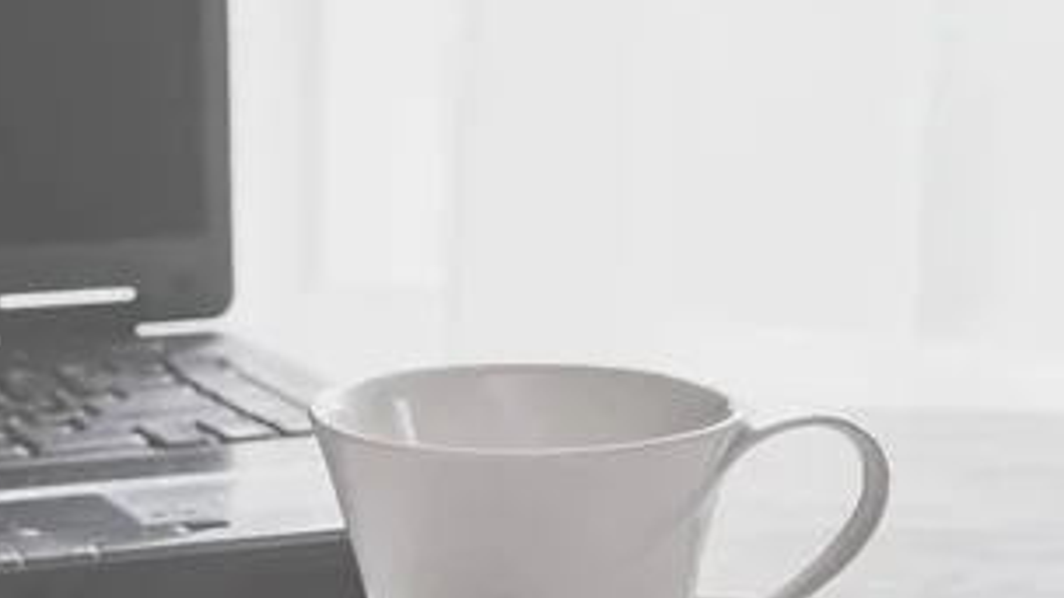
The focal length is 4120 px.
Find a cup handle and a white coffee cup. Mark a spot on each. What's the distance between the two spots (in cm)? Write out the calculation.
Cup handle: at (820, 561), depth ≈ 83.6 cm
White coffee cup: at (551, 554), depth ≈ 80.1 cm
Gap across the image ≈ 5.7 cm
Depth gap = 83.6 - 80.1 = 3.5 cm
Straight-line distance = √(gap across the image² + depth gap²) = √(5.7² + 3.5²) = 6.7 cm
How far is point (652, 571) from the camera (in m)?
0.81
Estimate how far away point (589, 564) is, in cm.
80.3
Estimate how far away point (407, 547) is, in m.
0.81
